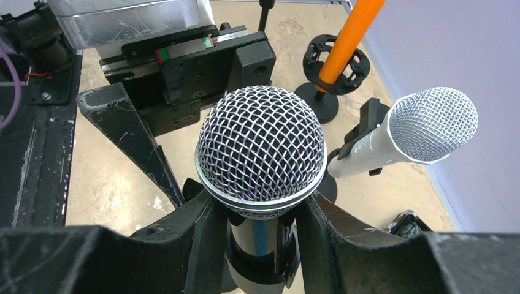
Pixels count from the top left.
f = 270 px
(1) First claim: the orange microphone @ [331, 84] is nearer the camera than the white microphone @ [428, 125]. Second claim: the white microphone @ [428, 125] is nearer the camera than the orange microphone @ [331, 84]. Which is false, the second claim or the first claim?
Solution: the first claim
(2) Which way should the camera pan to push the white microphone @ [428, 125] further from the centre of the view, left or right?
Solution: left
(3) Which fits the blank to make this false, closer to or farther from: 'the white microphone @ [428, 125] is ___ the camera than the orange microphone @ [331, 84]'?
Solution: farther from
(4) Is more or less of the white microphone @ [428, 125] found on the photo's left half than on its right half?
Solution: less
